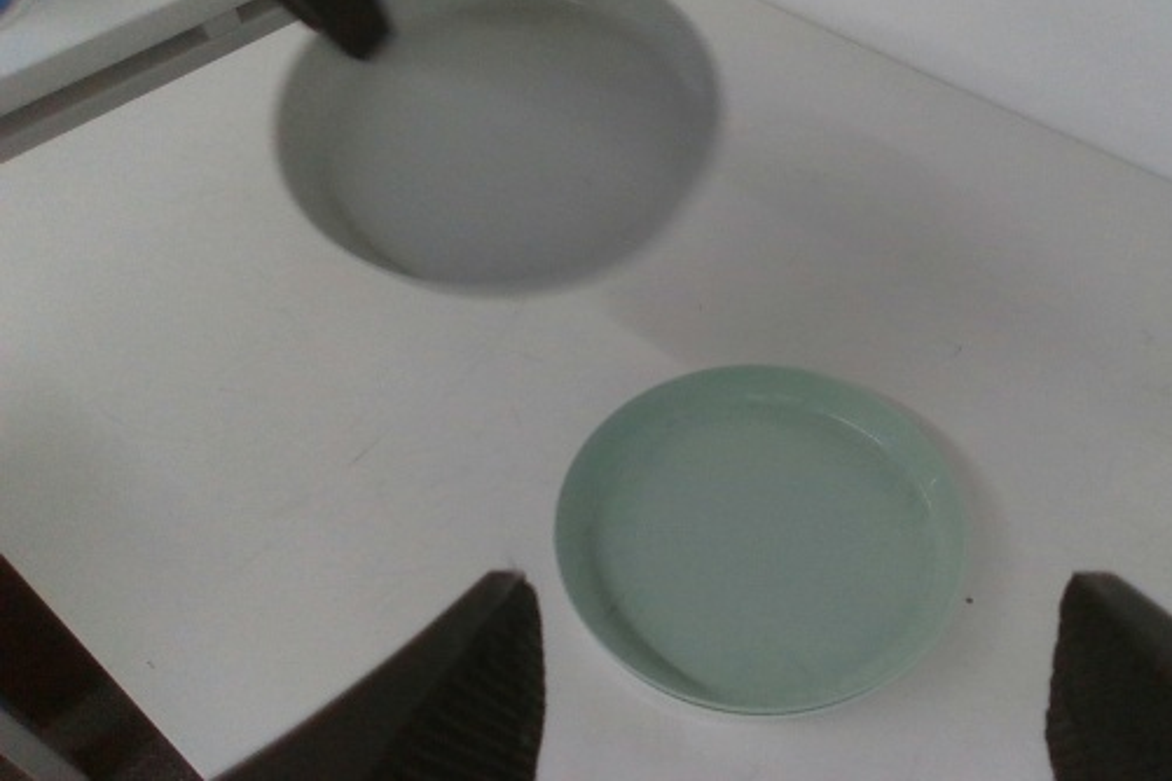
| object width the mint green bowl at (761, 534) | 0.186 m. |
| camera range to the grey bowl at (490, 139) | 0.447 m. |
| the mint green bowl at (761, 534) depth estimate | 0.488 m. |
